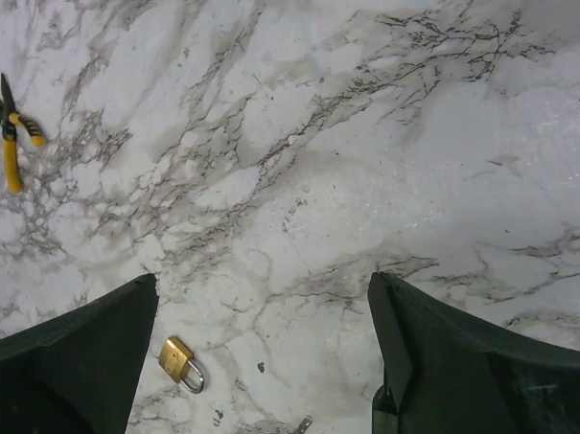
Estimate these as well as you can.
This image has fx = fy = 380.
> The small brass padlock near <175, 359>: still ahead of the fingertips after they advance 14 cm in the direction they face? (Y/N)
N.
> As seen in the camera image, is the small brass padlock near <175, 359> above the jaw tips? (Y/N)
N.
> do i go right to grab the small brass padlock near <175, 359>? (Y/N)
N.
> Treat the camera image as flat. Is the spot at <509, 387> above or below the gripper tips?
Below.
